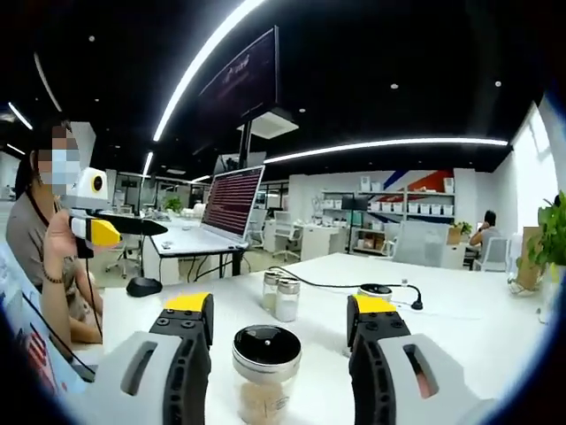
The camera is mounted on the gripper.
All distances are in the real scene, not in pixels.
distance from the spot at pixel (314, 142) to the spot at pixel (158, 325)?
437 centimeters
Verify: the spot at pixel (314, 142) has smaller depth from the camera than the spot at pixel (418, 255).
no
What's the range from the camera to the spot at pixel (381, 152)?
425 centimeters
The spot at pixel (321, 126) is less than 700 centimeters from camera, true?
yes
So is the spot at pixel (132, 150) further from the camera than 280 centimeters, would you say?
yes
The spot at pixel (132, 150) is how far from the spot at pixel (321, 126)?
492 centimeters
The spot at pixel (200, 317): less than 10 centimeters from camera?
yes
